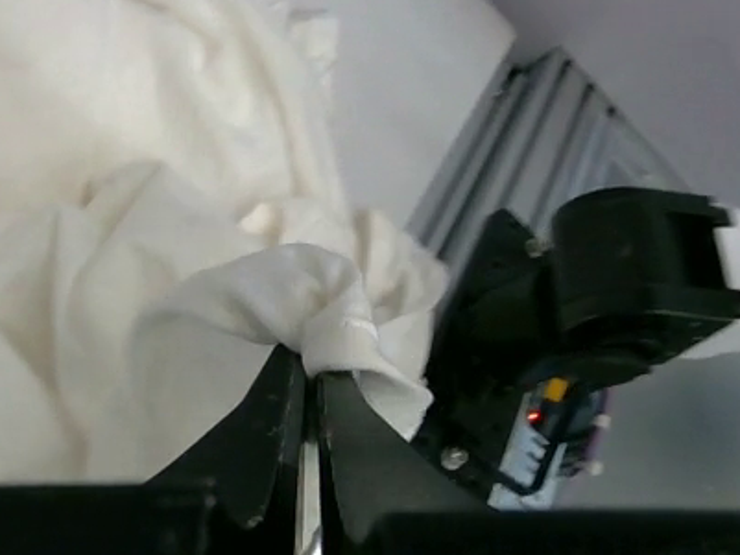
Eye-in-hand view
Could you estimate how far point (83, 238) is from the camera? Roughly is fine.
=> Its depth is about 27 centimetres.
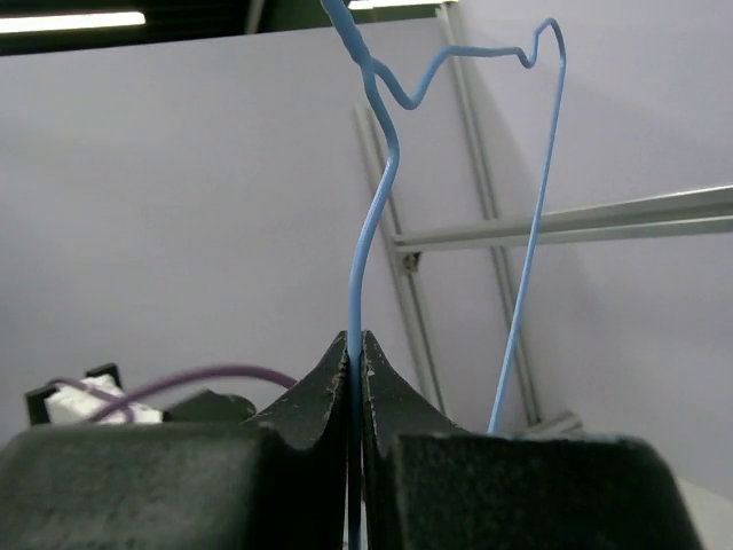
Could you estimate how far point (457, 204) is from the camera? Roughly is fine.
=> Its depth is about 94 centimetres.
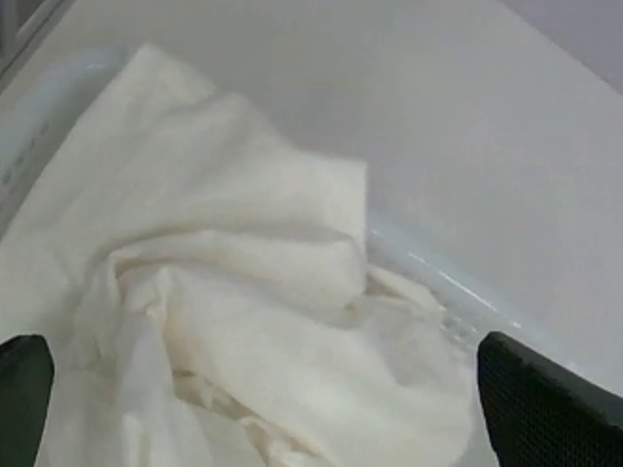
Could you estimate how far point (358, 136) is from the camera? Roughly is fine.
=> Its depth is about 52 centimetres.
